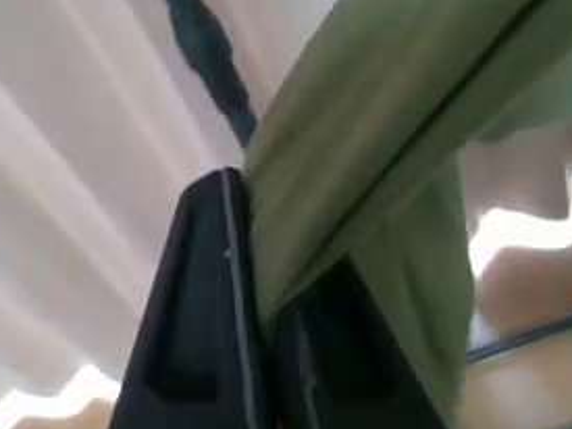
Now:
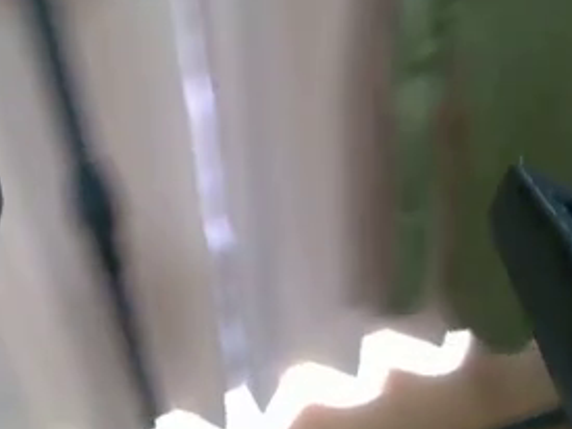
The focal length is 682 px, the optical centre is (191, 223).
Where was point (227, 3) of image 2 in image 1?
out of view
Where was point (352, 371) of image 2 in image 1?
[554, 213]
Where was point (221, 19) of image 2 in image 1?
out of view
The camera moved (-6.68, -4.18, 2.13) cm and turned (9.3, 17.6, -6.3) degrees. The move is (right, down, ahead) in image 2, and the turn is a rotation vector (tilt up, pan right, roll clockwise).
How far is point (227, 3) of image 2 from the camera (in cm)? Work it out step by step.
Same point in image 1: out of view, so can't triangulate
Estimated depth ≈ 64.6 cm
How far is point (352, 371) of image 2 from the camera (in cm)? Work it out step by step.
Same point in image 1: (554, 213)
Lens distortion: small
Corrected for the turn = (554, 213) rotated by (-9.3, -17.6, 6.3) degrees = (313, 346)
Disparity in x = 313 − 352 = -39 px
Pixels from centre = 313 − 191 = 122 px
Depth = (focal length × move right − pixels from centre × move ahead) ÷ disparity = (682 × (-6.68) − 122 × 2.13) ÷ (-39) = (-4555.76 − 259.86) ÷ (-39) = -4815.62 ÷ (-39) = 123.5 cm
